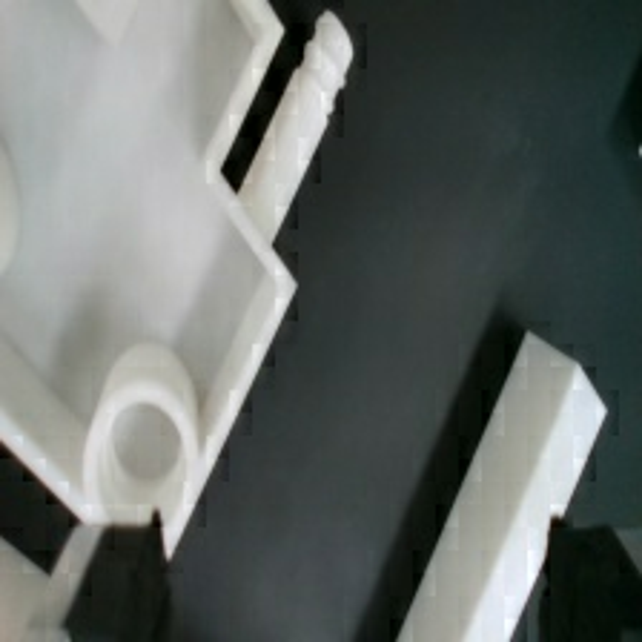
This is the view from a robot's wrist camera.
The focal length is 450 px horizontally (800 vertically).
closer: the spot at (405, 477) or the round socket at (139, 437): the round socket at (139, 437)
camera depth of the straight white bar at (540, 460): 0.181 m
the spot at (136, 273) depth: 0.155 m
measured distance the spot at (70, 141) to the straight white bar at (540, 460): 0.182 m
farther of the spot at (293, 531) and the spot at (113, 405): the spot at (293, 531)
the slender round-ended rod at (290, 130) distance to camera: 0.149 m
